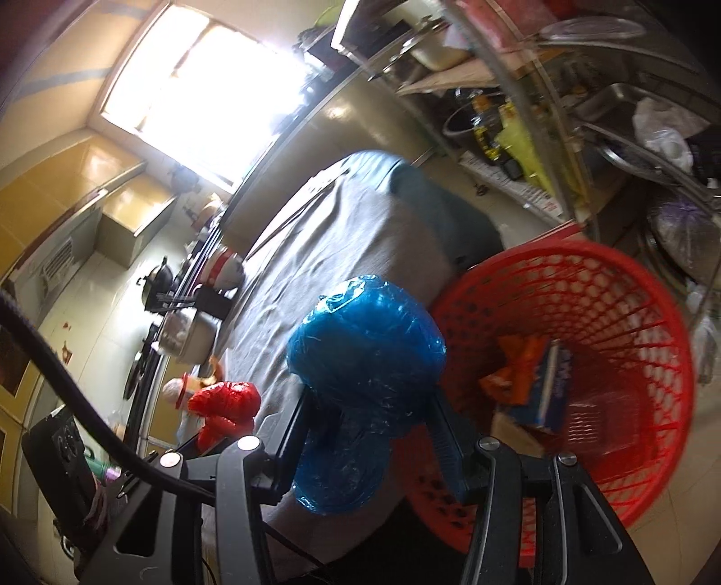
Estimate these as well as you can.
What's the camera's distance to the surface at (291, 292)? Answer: 15.1 inches
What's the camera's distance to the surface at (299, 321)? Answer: 12.6 inches
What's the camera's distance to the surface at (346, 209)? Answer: 14.1 inches
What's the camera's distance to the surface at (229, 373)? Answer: 16.8 inches
